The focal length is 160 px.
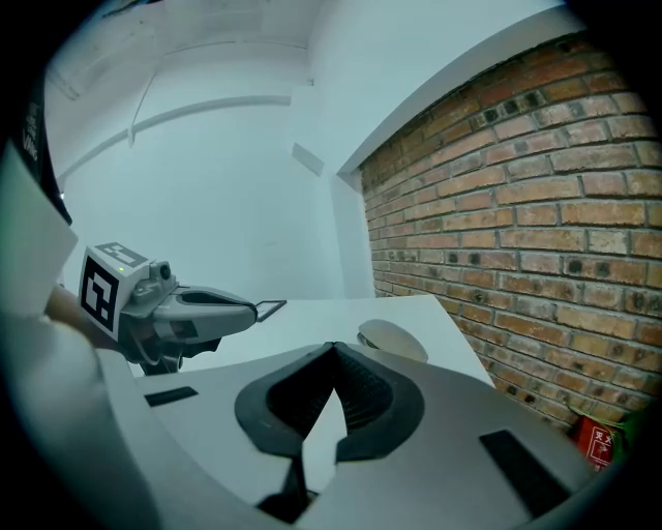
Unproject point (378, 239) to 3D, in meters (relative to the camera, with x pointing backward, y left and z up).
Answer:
(-0.839, -0.250, 0.149)

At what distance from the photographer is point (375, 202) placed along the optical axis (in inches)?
31.23

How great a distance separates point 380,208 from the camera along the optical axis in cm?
77.4

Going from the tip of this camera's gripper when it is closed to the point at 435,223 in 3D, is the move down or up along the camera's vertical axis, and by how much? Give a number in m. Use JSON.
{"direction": "up", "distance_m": 0.212}

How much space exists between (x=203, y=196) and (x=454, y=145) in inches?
49.67

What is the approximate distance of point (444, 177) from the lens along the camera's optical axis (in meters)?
0.424

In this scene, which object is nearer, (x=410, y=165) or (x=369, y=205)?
(x=410, y=165)

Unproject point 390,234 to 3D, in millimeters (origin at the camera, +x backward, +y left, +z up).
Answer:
(-742, -286, 160)

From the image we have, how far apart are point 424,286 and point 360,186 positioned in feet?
2.224

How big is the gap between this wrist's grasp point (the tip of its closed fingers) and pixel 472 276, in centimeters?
53.9

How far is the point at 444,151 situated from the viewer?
1.284 feet

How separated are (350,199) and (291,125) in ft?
2.280

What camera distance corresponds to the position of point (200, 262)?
30.88 inches

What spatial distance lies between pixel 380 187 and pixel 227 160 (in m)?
0.956

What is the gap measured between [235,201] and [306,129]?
691 mm

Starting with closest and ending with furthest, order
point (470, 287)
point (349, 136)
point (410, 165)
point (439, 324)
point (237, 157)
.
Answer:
point (439, 324) < point (470, 287) < point (410, 165) < point (349, 136) < point (237, 157)

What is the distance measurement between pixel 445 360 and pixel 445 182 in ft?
1.743

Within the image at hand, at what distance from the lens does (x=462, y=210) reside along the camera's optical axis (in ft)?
1.297

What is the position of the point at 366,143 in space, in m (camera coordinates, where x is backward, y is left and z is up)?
(-0.568, -0.147, 0.536)

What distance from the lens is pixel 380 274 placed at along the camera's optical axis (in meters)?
0.878

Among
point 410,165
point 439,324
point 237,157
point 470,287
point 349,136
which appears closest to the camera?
point 439,324

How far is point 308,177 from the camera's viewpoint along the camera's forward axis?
3.001 ft

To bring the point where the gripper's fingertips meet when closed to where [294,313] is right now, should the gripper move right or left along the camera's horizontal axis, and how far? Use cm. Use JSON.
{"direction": "left", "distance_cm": 14.9}

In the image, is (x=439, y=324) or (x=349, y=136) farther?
(x=349, y=136)

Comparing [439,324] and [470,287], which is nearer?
[439,324]

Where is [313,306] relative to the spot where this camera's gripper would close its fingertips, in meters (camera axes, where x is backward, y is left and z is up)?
(-0.537, 0.073, -0.118)

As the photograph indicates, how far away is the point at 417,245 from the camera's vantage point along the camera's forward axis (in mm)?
599
